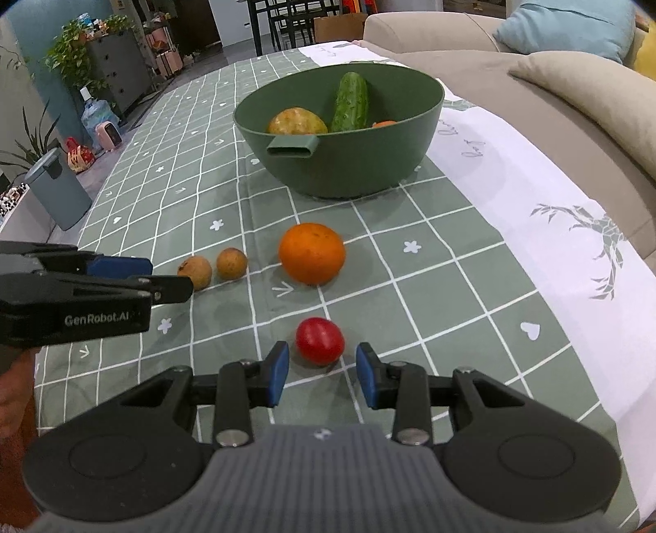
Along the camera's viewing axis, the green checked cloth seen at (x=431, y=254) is 0.214 m out.
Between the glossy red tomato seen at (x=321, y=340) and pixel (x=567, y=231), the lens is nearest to the glossy red tomato seen at (x=321, y=340).
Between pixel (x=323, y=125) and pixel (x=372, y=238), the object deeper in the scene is pixel (x=323, y=125).
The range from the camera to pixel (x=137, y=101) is 2.553 m.
